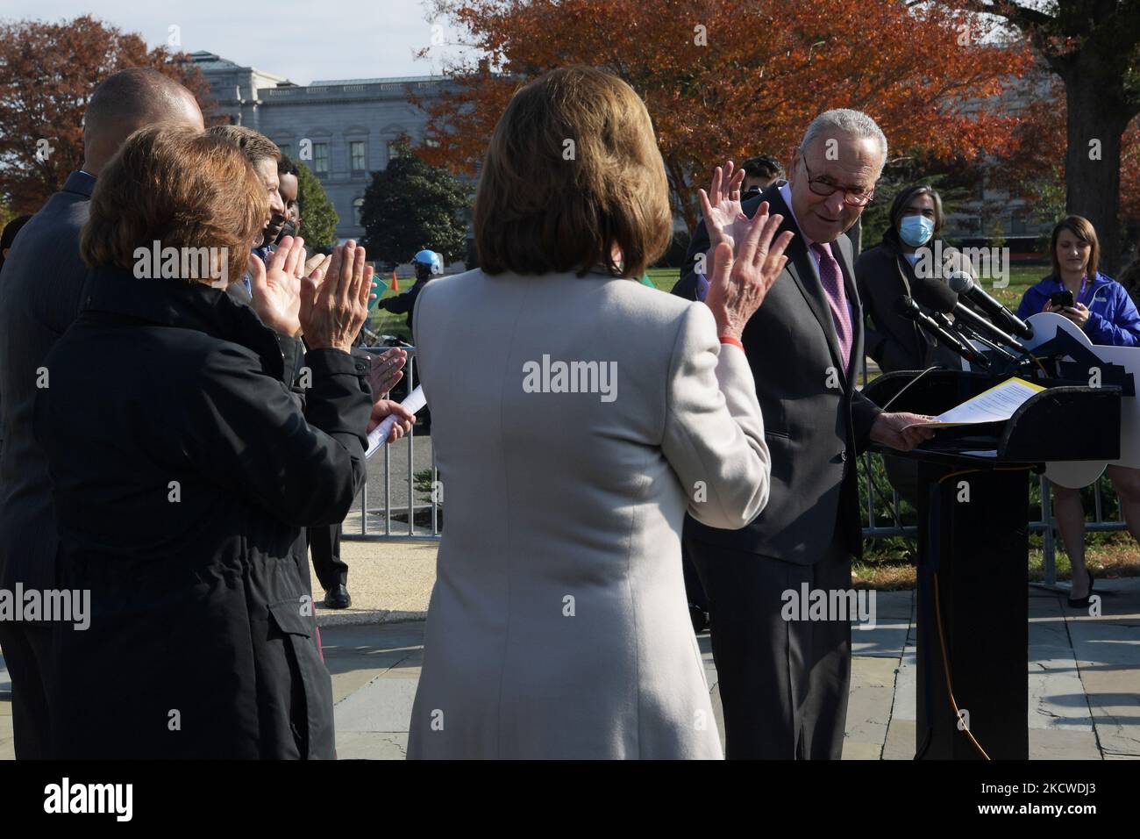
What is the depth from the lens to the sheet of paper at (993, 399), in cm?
329.3
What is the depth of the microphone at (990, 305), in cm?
354.1
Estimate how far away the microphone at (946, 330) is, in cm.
365.4
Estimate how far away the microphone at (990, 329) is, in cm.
354.7
